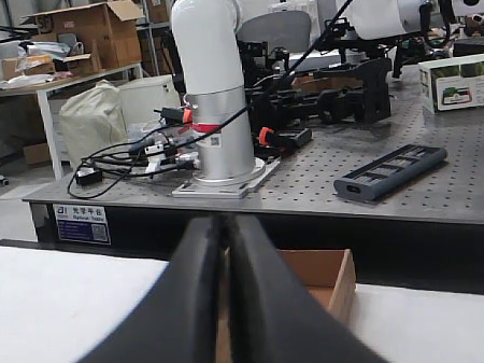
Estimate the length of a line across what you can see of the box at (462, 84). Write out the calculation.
Actual span ≈ 10.9 cm
Edges: (459, 57), (466, 108)
Span in pixels = √((466 − 459)² + (108 − 57)²) = 51 px
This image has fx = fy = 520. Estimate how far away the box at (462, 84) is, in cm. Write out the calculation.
Depth = focal length × actual span / span in pixels = 520 × 10.9 / 51 = 111.1 cm
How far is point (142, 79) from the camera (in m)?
4.326
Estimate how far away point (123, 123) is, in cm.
382.6
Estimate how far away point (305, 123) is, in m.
1.226
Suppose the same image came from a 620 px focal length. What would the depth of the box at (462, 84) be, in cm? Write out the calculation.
Depth = focal length × actual span / span in pixels = 620 × 10.9 / 51 = 132.5 cm
